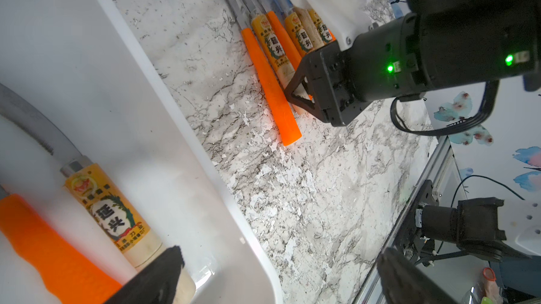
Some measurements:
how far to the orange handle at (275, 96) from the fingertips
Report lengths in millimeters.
~190 millimeters
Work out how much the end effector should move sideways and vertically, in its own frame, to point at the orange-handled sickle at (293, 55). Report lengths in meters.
0.024 meters to the right and 0.062 meters up
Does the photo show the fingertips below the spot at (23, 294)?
no
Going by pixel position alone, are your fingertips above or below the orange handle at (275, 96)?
below
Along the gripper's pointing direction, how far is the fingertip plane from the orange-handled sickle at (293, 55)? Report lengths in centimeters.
~23.4 centimeters
